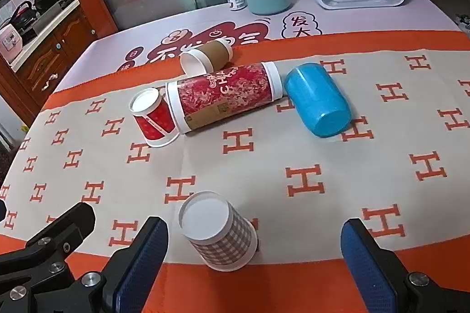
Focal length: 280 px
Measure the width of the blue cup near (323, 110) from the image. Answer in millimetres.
around 65 millimetres

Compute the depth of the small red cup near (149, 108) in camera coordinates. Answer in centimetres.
around 38.8 centimetres

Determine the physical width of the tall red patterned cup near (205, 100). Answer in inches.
around 2.7 inches

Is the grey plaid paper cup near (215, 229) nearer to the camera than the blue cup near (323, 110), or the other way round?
the grey plaid paper cup

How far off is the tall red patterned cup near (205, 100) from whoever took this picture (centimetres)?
around 38.9 centimetres

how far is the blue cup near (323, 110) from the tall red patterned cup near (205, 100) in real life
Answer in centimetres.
around 16.6 centimetres

